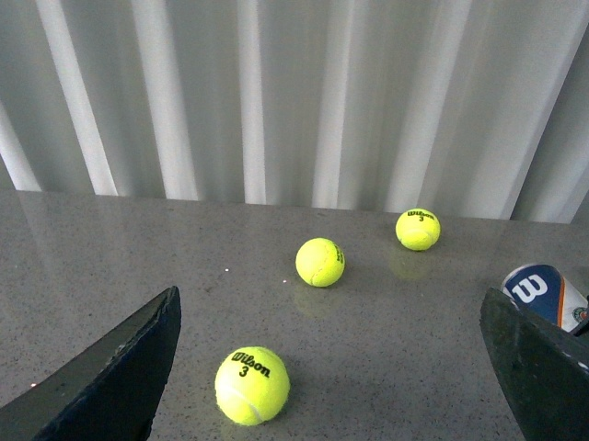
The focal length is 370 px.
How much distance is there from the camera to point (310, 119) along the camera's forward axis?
0.635 meters

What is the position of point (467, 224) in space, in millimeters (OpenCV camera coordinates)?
(331, -2, 700)

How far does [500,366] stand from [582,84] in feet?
2.285

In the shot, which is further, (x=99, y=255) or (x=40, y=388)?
(x=99, y=255)

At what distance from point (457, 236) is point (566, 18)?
0.357 m

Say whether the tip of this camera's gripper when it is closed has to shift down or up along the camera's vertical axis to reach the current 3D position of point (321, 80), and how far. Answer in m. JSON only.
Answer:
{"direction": "up", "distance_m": 0.257}

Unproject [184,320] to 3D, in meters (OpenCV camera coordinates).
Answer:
(-0.133, 0.115, 0.445)

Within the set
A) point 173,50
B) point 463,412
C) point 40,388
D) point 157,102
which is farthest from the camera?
point 157,102

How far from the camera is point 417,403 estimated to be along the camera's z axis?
36.7 cm

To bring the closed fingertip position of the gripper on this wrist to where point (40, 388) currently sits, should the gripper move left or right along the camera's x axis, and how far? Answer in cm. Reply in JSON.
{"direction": "left", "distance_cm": 5.3}

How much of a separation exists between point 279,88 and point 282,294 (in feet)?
1.093

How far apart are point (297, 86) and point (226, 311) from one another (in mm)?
379

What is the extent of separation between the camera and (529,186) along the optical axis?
27.23 inches

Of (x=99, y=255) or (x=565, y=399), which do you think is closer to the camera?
(x=565, y=399)

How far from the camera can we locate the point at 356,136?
634mm

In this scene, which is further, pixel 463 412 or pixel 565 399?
pixel 463 412

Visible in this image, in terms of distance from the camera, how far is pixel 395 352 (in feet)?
1.385

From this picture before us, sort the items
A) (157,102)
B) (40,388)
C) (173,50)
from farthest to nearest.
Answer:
(157,102) → (173,50) → (40,388)

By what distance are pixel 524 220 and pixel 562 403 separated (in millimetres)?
771

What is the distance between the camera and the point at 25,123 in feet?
2.148

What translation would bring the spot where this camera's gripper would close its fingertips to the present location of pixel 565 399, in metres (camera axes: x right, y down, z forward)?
(0.045, 0.013, -0.029)

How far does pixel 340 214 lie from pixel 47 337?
48.9cm

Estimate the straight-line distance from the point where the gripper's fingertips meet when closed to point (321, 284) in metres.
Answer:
0.398

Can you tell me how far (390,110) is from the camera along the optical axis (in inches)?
24.61

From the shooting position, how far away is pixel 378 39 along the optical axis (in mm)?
556

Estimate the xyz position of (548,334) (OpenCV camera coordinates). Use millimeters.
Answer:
(55, 24, 79)

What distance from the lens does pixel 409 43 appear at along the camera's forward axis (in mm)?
564
